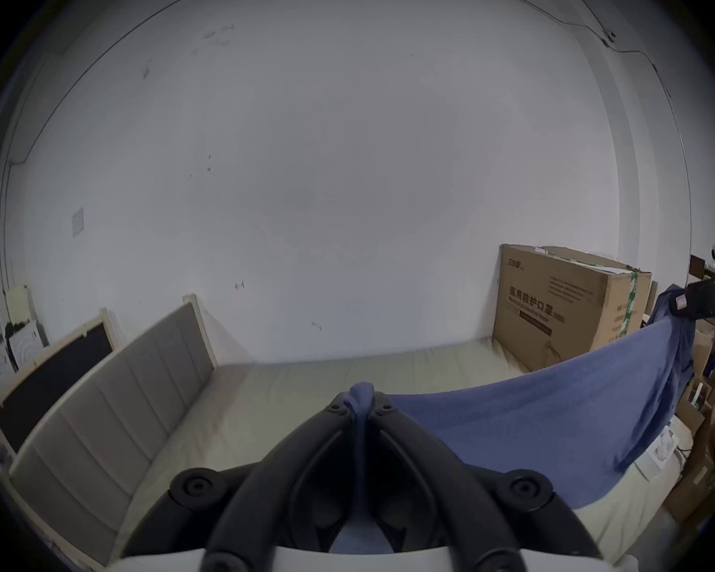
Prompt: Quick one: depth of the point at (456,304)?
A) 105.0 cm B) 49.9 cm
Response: A

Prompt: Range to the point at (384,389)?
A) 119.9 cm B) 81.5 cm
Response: B

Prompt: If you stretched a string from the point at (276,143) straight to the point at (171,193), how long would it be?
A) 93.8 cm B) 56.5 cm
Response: B

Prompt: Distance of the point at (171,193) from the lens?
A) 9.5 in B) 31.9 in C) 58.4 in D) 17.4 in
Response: B

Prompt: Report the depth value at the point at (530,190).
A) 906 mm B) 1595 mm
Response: A

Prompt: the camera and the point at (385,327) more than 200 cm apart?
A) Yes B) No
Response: B

